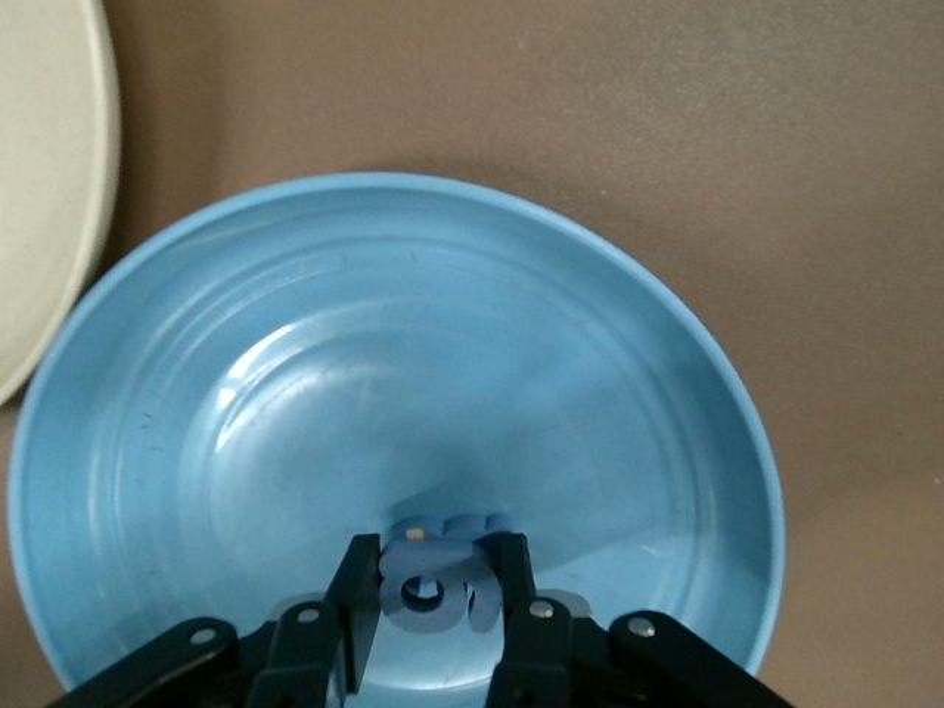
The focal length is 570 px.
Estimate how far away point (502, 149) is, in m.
0.148
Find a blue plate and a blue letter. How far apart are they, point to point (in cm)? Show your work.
Blue plate: at (294, 385), depth ≈ 16.1 cm
Blue letter: at (432, 577), depth ≈ 14.3 cm
Difference in the image plane ≈ 6.2 cm
Depth difference = 16.1 − 14.3 = 1.8 cm
Distance = √(difference in the image plane² + depth difference²) = √(6.2² + 1.8²) = 6.5 cm
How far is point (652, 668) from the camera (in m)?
0.097
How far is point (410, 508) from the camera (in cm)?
16.9
